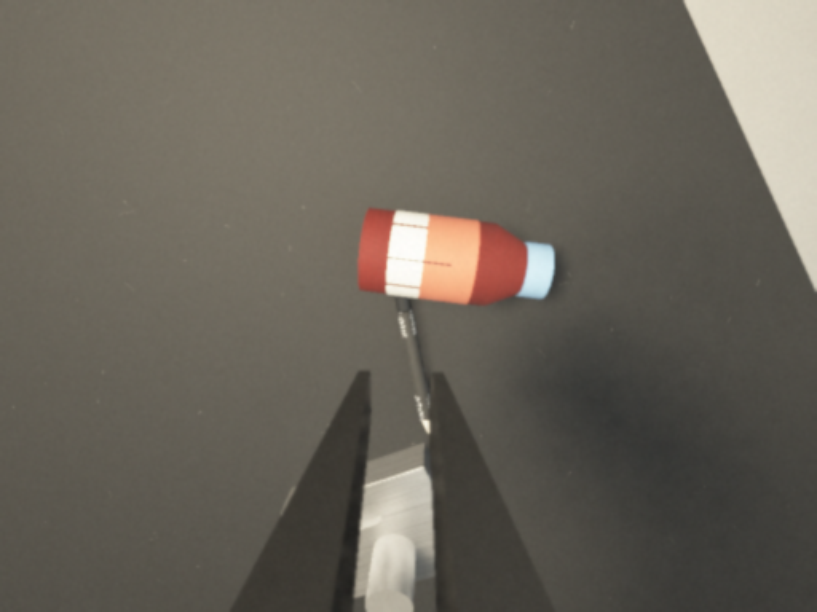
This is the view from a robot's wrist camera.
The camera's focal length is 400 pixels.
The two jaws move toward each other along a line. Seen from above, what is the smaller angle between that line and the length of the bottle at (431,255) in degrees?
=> Approx. 5°
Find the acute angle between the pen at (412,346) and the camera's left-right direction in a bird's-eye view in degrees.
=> Approx. 79°
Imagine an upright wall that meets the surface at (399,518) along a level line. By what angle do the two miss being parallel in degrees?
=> Approx. 90°
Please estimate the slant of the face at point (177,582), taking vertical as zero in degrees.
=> Approx. 90°
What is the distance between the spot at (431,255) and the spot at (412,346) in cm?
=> Approx. 7.7 centimeters
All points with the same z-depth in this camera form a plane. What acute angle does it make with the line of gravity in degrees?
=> Approx. 70°
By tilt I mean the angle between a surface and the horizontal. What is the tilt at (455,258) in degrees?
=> Approx. 15°
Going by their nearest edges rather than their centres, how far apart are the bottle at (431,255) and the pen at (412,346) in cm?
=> Approx. 0.9 centimeters
